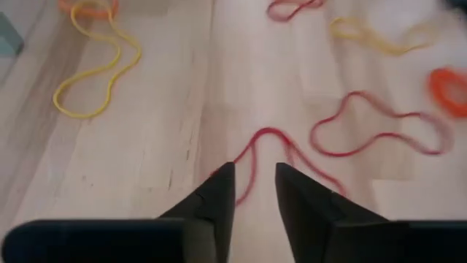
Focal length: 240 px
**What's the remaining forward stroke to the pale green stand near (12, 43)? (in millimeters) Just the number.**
109

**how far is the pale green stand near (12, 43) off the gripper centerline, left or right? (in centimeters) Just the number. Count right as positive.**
-19.4

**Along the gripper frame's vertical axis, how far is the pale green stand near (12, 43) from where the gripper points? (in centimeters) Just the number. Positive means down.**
-5.9

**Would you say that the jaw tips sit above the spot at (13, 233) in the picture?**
yes

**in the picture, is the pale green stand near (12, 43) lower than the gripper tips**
no

